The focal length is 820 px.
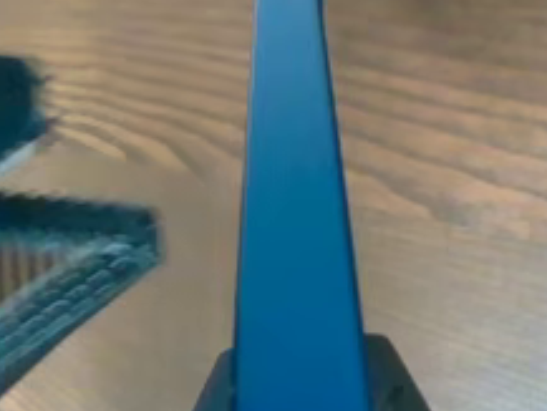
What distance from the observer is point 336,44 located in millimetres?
395

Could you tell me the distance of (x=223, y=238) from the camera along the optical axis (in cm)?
44.0

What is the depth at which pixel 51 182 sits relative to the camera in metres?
0.56

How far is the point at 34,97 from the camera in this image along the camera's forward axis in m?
0.14

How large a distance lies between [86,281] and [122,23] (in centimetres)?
34.1

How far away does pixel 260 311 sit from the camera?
0.249 ft

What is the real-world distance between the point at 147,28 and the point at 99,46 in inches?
2.02

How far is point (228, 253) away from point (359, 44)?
0.13 m

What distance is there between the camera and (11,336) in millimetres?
207

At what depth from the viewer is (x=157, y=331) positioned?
1.548 feet

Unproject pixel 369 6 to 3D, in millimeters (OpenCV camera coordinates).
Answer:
(46, -95, 382)

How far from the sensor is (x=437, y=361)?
34.7 centimetres

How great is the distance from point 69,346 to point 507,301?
30.4 cm

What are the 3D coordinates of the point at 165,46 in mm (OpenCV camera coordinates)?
(-65, -96, 485)

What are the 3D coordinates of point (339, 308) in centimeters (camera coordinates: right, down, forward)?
(0.6, 0.9, 7.4)

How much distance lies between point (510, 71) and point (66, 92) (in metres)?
0.33

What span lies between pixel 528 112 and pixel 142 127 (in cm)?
24.9

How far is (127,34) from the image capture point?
512 mm
